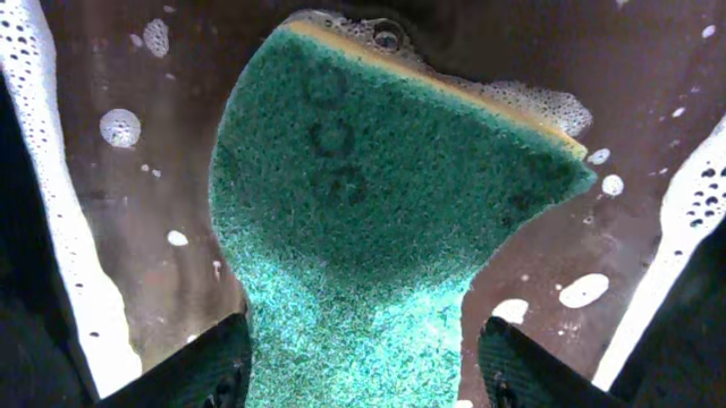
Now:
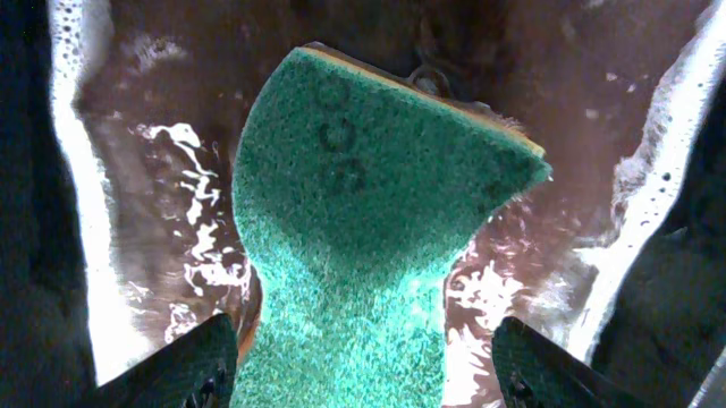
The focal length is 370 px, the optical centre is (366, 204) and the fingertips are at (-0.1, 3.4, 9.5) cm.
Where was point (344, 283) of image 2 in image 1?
[341, 300]
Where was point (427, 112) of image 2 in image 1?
[443, 111]
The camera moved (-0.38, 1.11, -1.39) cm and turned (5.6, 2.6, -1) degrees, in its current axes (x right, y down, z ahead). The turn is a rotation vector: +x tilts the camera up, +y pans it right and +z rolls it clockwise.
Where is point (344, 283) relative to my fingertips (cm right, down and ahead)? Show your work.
Same point in image 1: (341, 300)
Lens distortion: small
Without the rotation = (341, 300) rotated by (-5.6, -2.6, 1) degrees = (321, 340)
Shift in y = 340 - 283 = 57 px
Pixels from centre = 340 - 204 = 136 px
Depth = (focal length × move down - pixels from centre × move ahead) / shift = (370 × 1.11 - 136 × (-1.39)) / 57 = (410.7 - (-189.04)) / 57 = 599.74 / 57 = 10.5 cm
Right of the camera = (x - centre x) × depth / focal length = (344 - 366) × 10.5 / 370 = -0.6 cm
Down from the camera = (y - centre y) × depth / focal length = (283 - 204) × 10.5 / 370 = 2.2 cm
Offset = (right, down, depth) - fingertips = (-0.6, 2.2, 10.5) - (-0.1, 3.4, 9.5) = (-0.5, -1.2, 1.0) cm
If I closed now, would that point be between the fingertips? maybe
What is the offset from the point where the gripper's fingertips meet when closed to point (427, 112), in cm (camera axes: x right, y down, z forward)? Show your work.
Same point in image 1: (443, 111)
Lens distortion: small
Without the rotation = (443, 111) rotated by (-5.6, -2.6, 1) degrees = (426, 150)
Shift in y = 150 - 112 = 38 px
Pixels from centre = 150 - 204 = -54 px
Depth = (focal length × move down - pixels from centre × move ahead) / shift = (370 × 1.11 - (-54) × (-1.39)) / 38 = (410.7 - 75.06) / 38 = 335.64 / 38 = 8.8 cm
Right of the camera = (x - centre x) × depth / focal length = (427 - 366) × 8.8 / 370 = 1.5 cm
Down from the camera = (y - centre y) × depth / focal length = (112 - 204) × 8.8 / 370 = -2.2 cm
Offset = (right, down, depth) - fingertips = (1.5, -2.2, 8.8) - (-0.1, 3.4, 9.5) = (1.6, -5.6, -0.7) cm
If I closed now, would that point be between the fingertips? no
